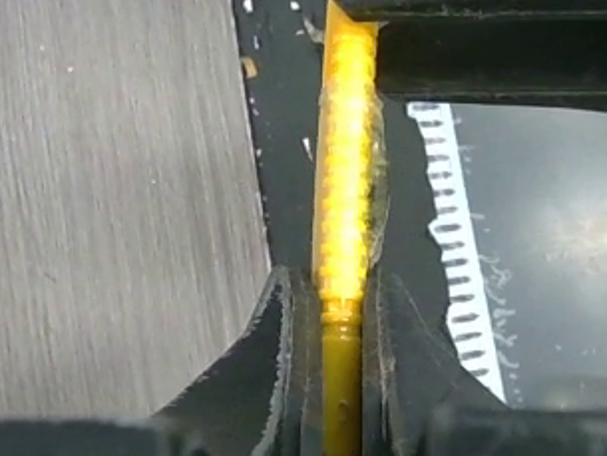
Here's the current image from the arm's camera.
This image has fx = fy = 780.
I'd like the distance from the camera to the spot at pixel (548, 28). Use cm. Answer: Roughly 15.0cm from the viewpoint.
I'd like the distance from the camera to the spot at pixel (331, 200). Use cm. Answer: Roughly 13.2cm from the viewpoint.
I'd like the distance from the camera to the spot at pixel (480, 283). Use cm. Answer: Roughly 47.2cm from the viewpoint.
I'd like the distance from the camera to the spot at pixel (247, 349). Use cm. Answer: Roughly 10.2cm from the viewpoint.
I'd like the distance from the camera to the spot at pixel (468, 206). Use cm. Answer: Roughly 47.8cm from the viewpoint.
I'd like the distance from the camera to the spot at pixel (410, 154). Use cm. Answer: Roughly 47.2cm from the viewpoint.
